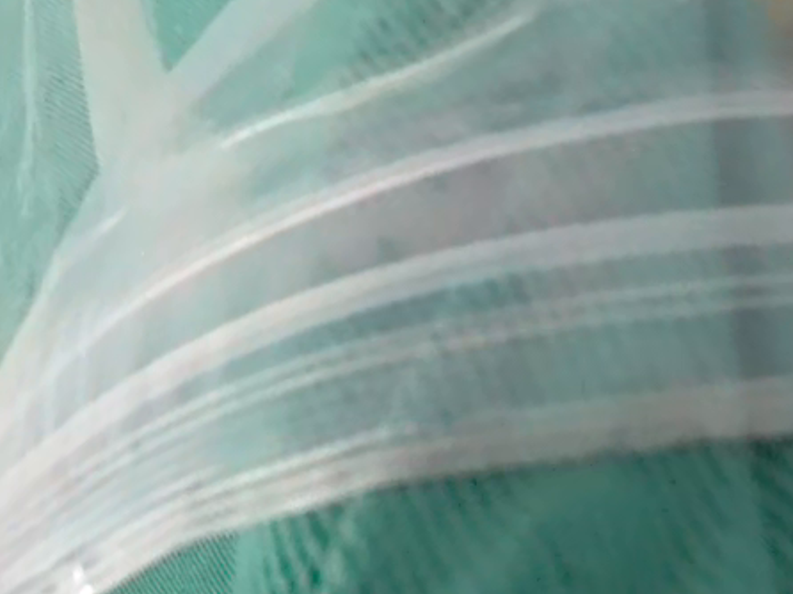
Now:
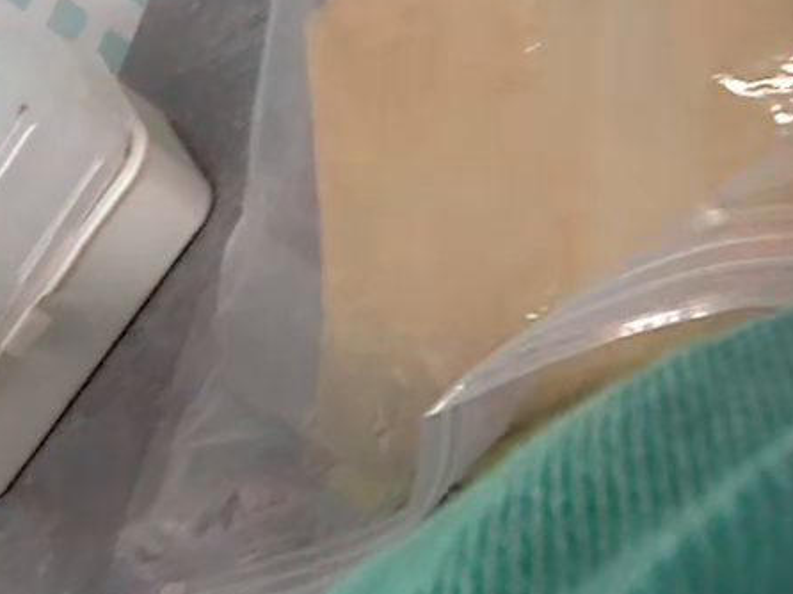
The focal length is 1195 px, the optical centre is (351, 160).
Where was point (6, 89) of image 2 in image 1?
out of view
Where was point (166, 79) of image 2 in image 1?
out of view
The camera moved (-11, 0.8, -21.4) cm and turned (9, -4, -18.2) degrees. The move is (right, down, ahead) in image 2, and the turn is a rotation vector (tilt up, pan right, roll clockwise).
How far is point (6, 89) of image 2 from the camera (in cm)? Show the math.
Match in image 1: out of view, so can't triangulate
Depth by eye ≈ 72.8 cm
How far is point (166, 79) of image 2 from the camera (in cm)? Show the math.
Match in image 1: out of view, so can't triangulate
Depth by eye ≈ 89.3 cm
